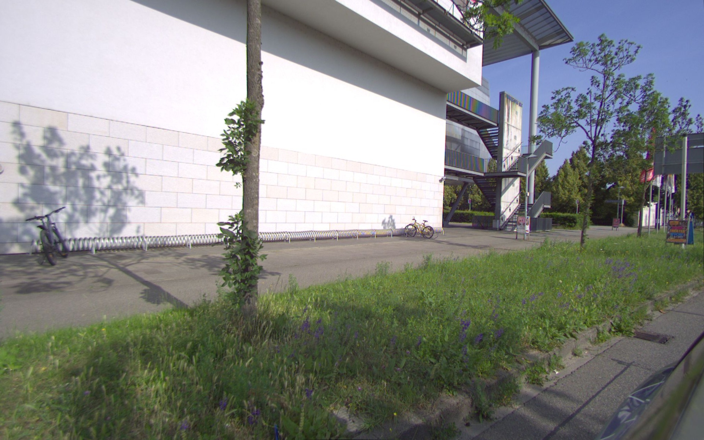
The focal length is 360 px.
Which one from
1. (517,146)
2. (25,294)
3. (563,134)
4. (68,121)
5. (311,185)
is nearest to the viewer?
(25,294)

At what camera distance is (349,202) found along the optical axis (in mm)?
16715

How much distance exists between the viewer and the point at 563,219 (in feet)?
120

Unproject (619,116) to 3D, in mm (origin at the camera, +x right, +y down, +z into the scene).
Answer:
(8659, -3023, 11560)

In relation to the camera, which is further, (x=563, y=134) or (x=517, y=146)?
(x=517, y=146)

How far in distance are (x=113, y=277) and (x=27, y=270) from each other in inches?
72.1

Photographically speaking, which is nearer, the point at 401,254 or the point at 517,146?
the point at 401,254

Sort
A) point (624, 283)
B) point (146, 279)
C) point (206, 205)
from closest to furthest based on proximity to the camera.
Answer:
point (624, 283) → point (146, 279) → point (206, 205)

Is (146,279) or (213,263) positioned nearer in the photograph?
(146,279)

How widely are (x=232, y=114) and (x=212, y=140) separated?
940cm

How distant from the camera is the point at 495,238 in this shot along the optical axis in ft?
62.5

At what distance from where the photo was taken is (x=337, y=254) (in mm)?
10753

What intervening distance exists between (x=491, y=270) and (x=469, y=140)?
88.3ft

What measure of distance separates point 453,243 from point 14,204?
14313mm

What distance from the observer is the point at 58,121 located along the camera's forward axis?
930 cm

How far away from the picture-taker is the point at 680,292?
22.4 feet

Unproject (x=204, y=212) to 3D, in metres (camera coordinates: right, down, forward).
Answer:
(-4.72, -0.10, 12.00)

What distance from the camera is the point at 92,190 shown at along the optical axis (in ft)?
32.3

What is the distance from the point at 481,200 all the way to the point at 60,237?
71.0 metres

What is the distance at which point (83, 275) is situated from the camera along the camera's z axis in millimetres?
6699

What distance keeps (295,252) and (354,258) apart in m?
1.85

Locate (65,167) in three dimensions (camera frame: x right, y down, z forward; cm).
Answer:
(-729, -121, 941)

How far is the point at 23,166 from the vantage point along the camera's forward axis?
886cm
